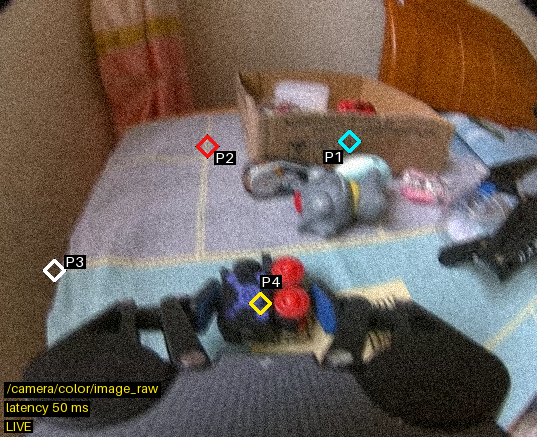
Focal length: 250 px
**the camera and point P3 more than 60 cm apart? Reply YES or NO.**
NO.

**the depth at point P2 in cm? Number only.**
30.1

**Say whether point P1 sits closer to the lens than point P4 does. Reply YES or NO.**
NO.

